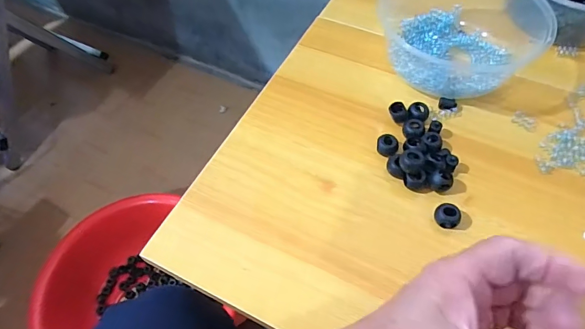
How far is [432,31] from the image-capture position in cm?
38.2

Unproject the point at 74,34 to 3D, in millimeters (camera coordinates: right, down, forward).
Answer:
(-665, -395, 1220)

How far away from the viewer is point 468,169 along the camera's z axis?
1.017 ft

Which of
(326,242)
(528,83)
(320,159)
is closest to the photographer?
(326,242)

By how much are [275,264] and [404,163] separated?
0.386 ft

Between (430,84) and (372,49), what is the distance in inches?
3.05

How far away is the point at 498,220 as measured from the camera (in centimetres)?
28.6

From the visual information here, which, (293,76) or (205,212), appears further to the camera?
(293,76)

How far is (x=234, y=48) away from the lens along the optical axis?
982 mm

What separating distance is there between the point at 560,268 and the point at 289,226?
0.164 metres

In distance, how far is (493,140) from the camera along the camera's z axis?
325 millimetres

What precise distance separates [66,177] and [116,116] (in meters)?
0.181

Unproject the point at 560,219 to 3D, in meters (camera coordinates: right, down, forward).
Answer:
(0.191, 0.039, 0.284)

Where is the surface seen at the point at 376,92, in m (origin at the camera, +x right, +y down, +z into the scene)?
(0.075, -0.064, 0.357)

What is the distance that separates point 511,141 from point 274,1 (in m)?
0.639

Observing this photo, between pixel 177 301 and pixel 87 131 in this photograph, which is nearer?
pixel 177 301

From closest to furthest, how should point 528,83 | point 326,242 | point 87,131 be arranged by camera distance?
point 326,242 < point 528,83 < point 87,131

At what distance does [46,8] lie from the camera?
1321 mm

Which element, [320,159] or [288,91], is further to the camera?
[288,91]

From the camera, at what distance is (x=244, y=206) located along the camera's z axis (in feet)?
0.982

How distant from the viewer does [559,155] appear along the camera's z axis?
1.015 feet

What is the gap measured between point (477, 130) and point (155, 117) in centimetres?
80.4

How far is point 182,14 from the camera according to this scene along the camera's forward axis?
983mm
